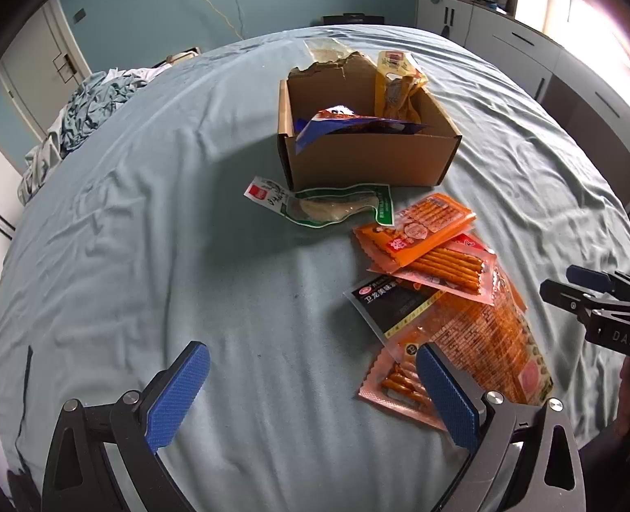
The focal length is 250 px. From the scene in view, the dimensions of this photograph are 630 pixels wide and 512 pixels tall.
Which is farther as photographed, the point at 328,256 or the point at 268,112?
the point at 268,112

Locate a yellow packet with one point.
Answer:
[396,87]

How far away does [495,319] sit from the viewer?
0.167 meters

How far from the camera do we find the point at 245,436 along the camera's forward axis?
0.543 ft

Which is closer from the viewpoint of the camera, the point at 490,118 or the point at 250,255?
the point at 250,255

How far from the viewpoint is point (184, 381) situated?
82mm

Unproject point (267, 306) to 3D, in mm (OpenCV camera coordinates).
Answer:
(-42, 45, 218)

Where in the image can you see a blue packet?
(349,124)

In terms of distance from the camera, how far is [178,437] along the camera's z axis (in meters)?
0.162

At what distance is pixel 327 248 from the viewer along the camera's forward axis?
0.791 ft

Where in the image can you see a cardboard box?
(370, 163)

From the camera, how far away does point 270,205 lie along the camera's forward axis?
0.733ft

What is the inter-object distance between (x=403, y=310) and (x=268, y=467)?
0.175m

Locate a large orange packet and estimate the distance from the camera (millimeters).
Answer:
(480, 335), 164 millimeters

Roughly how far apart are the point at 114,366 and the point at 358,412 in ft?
0.860

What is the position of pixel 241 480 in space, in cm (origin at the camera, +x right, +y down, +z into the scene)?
(-6.3, 19.2, 14.4)

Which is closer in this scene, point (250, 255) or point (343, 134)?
point (343, 134)

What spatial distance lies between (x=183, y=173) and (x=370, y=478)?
42.0 centimetres

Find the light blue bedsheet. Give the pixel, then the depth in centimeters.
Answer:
(153,237), 26.7 centimeters

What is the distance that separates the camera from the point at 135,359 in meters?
0.199

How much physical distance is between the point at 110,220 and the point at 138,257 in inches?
4.79

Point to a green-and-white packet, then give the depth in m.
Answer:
(321, 206), 0.250 m

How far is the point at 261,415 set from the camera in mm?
175
